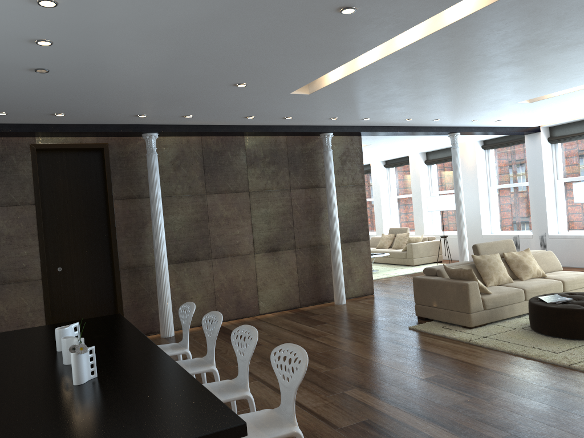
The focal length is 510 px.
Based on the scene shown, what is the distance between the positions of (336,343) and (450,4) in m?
3.95

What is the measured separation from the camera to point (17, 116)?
5.87m

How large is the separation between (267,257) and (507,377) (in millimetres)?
4494

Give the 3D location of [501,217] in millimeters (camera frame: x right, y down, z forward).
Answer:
(5094, -35, 12325)

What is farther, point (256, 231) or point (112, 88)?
point (256, 231)

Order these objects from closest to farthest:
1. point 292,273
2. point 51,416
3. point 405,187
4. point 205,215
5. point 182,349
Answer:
point 51,416 < point 182,349 < point 205,215 < point 292,273 < point 405,187

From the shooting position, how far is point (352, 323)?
7.09 m

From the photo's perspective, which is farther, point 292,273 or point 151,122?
point 292,273

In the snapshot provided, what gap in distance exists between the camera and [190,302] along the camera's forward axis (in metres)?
4.89

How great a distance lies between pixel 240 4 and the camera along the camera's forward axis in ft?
10.8

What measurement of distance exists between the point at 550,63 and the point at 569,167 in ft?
19.9

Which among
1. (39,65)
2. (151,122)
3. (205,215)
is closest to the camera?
(39,65)

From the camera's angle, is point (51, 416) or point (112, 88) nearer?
point (51, 416)

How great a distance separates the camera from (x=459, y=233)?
9.91m

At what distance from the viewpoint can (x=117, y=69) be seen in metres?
4.44

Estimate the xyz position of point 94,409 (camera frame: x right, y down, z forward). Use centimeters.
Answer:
(-97, 94, 248)

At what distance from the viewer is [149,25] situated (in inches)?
139

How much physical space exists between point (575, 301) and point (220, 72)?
15.0ft

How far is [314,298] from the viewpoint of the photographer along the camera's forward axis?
8643mm

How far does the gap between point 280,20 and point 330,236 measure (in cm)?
527

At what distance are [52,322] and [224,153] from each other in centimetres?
348

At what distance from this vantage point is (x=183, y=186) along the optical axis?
7.65m

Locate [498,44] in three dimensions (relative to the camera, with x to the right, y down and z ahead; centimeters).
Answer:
(190, -160, 466)
